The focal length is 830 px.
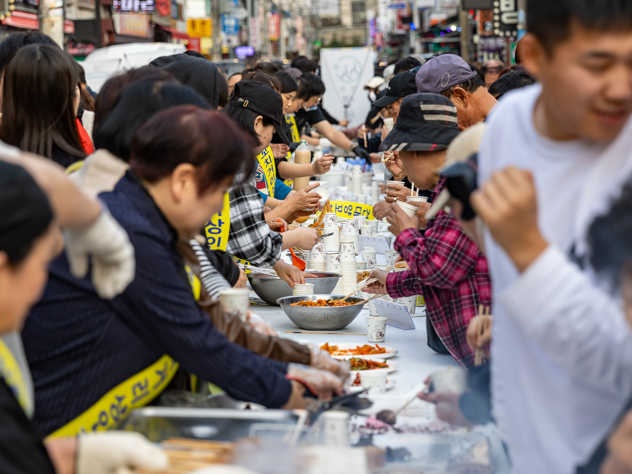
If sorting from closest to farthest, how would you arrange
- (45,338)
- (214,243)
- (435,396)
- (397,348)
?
(45,338)
(435,396)
(397,348)
(214,243)

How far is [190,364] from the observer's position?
2.18 meters

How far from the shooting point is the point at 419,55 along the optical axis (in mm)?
10821

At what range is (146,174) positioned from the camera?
222 centimetres

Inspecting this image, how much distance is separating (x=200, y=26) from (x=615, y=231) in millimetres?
34435

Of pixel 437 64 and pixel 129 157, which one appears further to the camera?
pixel 437 64

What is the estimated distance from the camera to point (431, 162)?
3.71 metres

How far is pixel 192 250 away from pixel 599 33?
5.17ft

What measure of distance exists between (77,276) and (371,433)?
3.02ft

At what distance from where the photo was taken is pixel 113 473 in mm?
1652

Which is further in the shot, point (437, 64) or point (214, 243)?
point (437, 64)

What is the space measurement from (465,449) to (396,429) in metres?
0.28

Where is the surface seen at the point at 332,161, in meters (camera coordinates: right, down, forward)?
(0.13, -0.63, 6.92)

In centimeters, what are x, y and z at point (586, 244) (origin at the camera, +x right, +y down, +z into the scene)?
(45, 1, 138)

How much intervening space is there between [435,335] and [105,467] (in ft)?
6.28

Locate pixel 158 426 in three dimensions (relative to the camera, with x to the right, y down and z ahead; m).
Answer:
(-0.37, 0.44, 1.95)

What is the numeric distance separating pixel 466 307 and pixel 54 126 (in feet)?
6.38

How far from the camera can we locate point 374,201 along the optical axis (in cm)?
690

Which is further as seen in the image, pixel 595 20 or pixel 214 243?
pixel 214 243

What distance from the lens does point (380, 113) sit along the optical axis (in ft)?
30.6

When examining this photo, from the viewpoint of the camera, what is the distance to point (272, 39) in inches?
2168

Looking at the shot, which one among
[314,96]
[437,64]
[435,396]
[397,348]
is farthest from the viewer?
[314,96]

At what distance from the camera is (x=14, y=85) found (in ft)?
11.9
